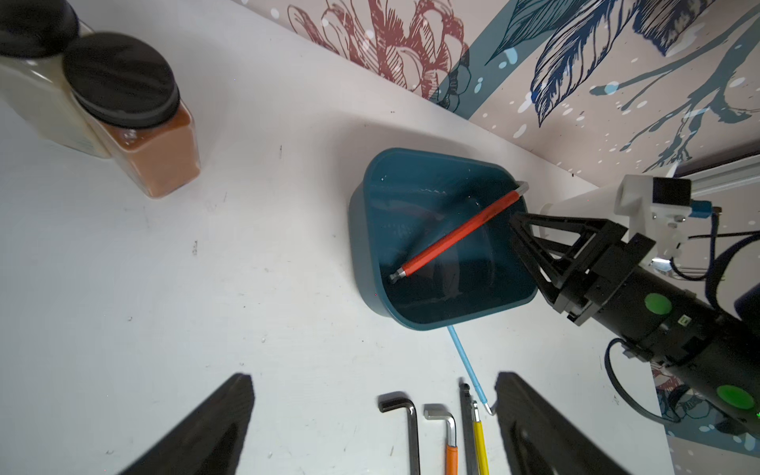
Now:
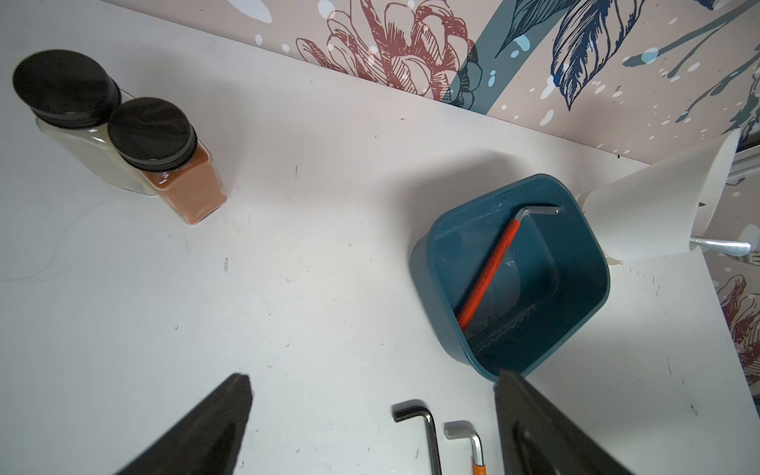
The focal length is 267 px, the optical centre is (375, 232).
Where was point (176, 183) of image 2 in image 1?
[147, 146]
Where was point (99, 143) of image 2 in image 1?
[43, 82]
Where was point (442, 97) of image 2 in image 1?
[430, 96]
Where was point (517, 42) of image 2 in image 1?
[506, 53]
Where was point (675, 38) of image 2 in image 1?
[633, 76]
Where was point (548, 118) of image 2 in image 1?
[521, 131]
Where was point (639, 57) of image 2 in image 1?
[603, 88]
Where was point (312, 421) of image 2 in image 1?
[287, 422]
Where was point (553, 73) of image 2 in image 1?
[532, 89]
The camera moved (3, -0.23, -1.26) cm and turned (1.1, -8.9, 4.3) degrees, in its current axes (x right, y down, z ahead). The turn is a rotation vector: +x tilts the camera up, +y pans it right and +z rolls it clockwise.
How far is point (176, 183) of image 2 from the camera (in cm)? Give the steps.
Same point in image 1: (147, 146)
Lens distortion: small
With the camera's turn undone = (147, 146) rotated by (-1.1, 8.9, -4.3) degrees = (207, 174)
Shift in x = 207 - 176 = 31 px
Pixels from centre = 207 - 375 = -168 px
Depth = (focal length * move right - pixels from centre * move ahead) / shift = (267 * 3 - (-168) * (-1.26)) / 31 = (801 - 211.68) / 31 = 589.32 / 31 = 19.0 cm
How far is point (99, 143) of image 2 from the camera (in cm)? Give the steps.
Same point in image 1: (43, 82)
Lens distortion: small, but non-square pixels can throw off triangulation
Depth by eye ~ 17.3 cm
